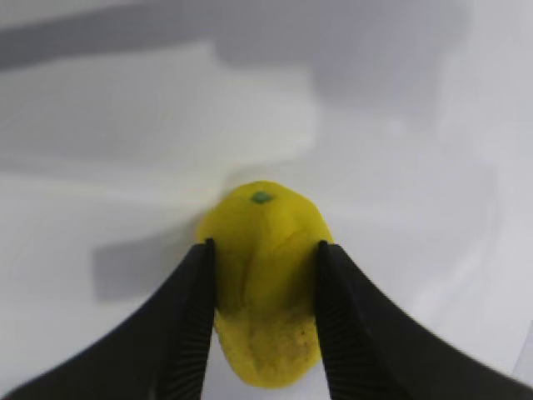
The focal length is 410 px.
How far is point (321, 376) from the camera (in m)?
0.202
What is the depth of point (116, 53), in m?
0.122
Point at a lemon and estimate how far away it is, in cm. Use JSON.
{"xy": [266, 284], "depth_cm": 10.8}
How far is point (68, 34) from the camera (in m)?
0.115
